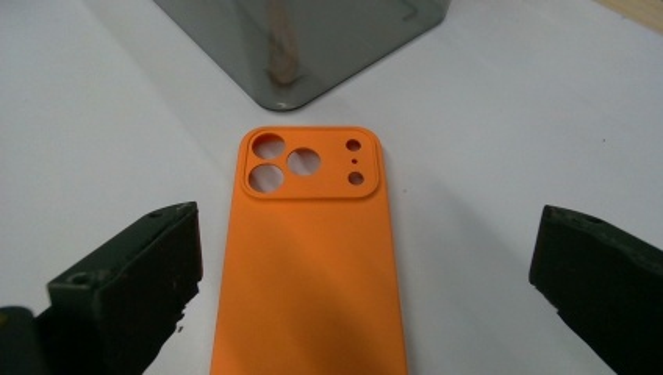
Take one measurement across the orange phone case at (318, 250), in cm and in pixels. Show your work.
Actual size ≈ 7.3 cm
Endpoints: (225, 250), (393, 250)
Apparent size = 393 - 225 = 168 px
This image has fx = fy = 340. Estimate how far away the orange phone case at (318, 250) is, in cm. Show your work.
Distance from the camera = focal length × actual size / apparent size = 340 × 7.3 / 168 = 14.8 cm
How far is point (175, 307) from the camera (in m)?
0.074
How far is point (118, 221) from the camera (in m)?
0.165
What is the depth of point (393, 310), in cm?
13.9
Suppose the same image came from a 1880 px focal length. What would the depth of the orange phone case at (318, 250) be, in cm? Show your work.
Distance from the camera = focal length × actual size / apparent size = 1880 × 7.3 / 168 = 81.7 cm
